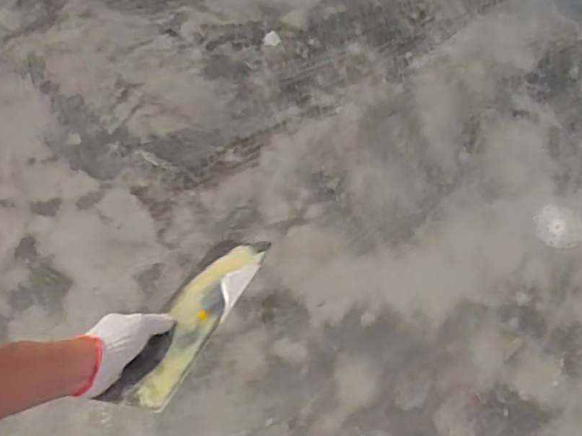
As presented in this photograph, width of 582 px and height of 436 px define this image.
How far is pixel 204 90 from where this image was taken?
1.891 m

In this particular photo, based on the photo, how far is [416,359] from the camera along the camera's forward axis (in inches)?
58.18

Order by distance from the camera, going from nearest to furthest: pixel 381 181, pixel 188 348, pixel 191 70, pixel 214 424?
pixel 188 348 < pixel 214 424 < pixel 381 181 < pixel 191 70

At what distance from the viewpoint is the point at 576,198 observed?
5.661 feet

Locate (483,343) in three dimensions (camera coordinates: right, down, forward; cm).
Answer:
(49.3, 32.3, 148.8)

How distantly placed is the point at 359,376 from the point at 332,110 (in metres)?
0.865

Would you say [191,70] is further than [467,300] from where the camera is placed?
Yes

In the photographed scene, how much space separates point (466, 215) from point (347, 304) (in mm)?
448

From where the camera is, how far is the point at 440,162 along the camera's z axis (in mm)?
1789

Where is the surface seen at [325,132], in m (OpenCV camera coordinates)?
(0.112, -0.274, 1.848)

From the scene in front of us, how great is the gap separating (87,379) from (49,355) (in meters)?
0.063

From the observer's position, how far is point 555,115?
1881mm

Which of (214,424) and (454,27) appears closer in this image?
(214,424)

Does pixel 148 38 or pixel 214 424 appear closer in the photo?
pixel 214 424

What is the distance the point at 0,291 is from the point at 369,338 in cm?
102.0

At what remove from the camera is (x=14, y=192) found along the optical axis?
71.86 inches

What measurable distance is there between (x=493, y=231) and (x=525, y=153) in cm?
31.4

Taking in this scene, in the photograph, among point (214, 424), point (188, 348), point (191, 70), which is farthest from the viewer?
point (191, 70)

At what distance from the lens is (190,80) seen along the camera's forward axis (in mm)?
1940

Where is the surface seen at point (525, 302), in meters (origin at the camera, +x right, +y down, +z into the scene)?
(0.621, 0.224, 1.538)

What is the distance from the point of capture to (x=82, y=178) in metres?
1.769

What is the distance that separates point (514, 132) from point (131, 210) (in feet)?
4.029

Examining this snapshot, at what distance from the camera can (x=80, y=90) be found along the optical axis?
1.867m
